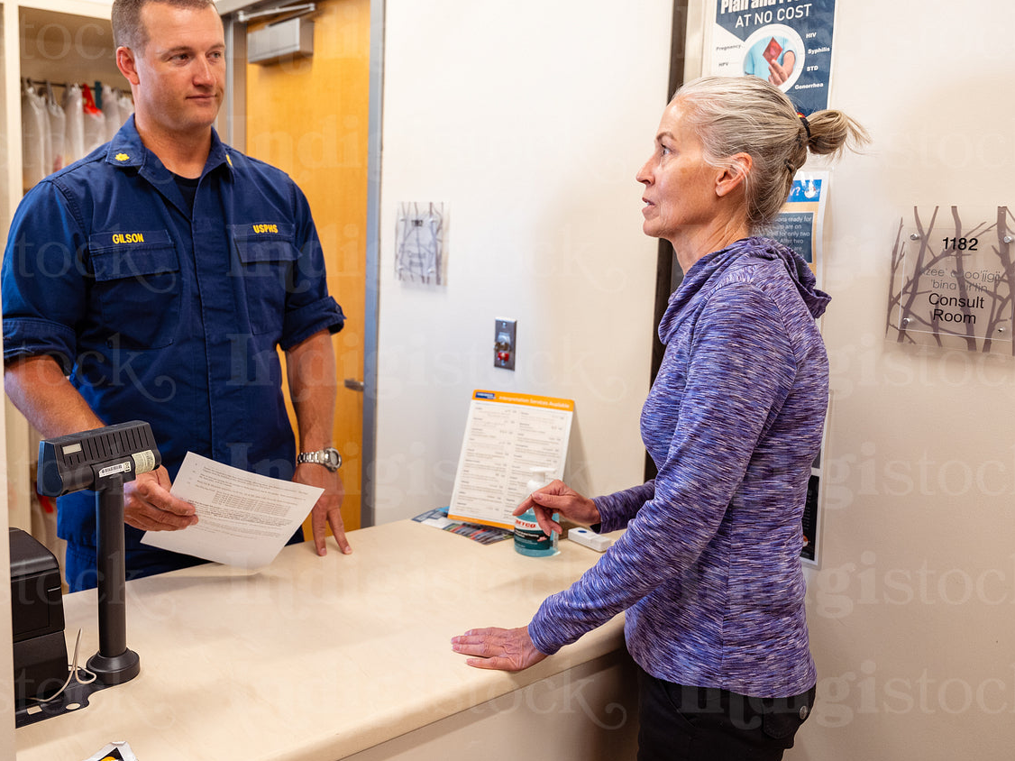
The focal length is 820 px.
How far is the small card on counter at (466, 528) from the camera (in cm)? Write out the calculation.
Edge pixels: (412, 518), (512, 536)
Physical span ≈ 21.7 cm
Apparent span = sqrt((512 - 412)^2 + (536 - 518)^2) = 102 px
Distance = focal length * physical span / apparent span = 820 * 21.7 / 102 = 174.5 cm
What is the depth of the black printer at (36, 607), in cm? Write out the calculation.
Edge pixels: (17, 528), (23, 707)
Physical span ≈ 23.1 cm
Apparent span = sqrt((23 - 17)^2 + (707 - 528)^2) = 179 px
Distance = focal length * physical span / apparent span = 820 * 23.1 / 179 = 105.8 cm
